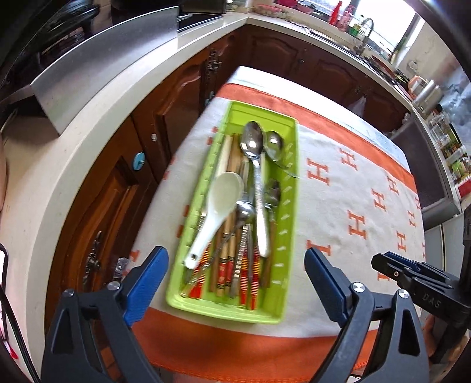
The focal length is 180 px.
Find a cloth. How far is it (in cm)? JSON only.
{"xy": [358, 208], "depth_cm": 28.4}
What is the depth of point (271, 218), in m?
0.240
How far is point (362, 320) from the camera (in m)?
0.047
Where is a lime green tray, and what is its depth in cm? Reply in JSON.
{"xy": [268, 310], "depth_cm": 17.9}
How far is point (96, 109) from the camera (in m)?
0.158
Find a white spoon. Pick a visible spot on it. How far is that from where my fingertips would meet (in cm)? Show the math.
Where the fingertips would meet: pixel (234, 247), depth: about 13.1 cm
White spoon: pixel (226, 189), depth: about 22.2 cm
Ahead = object depth - fingertip depth = 22.2 - 13.1 = 9.1 cm
Right of the fingertips: about -0.9 cm
Down from the fingertips: about -4.8 cm
Distance = sqrt(ahead^2 + right^2 + down^2) = sqrt(9.1^2 + (-0.9)^2 + (-4.8)^2) = 10.3 cm
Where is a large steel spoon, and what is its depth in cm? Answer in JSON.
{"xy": [252, 136], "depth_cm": 26.4}
